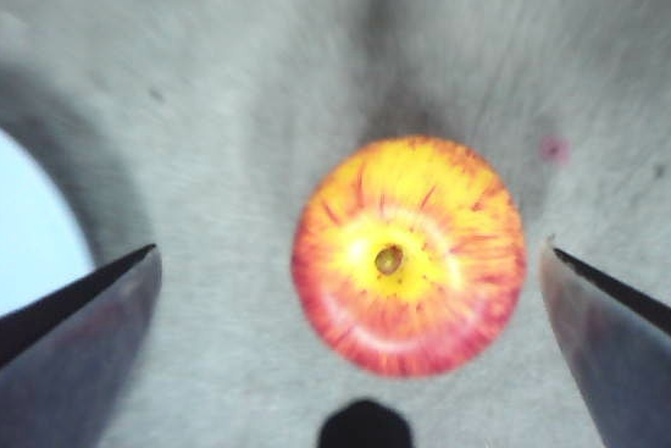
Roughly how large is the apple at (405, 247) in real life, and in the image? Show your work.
Physical span ≈ 7.1 cm
Opposite edges: (393, 138), (421, 375)
Apparent span = √((421 − 393)² + (375 − 138)²) = 239 px
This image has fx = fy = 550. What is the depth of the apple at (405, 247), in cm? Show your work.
Depth = focal length × physical span / apparent span = 550 × 7.1 / 239 = 16.3 cm
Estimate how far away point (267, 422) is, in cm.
23.8
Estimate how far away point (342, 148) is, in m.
0.222
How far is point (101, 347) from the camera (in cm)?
10.1
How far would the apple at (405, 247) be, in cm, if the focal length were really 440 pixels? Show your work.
Depth = focal length × physical span / apparent span = 440 × 7.1 / 239 = 13.1 cm
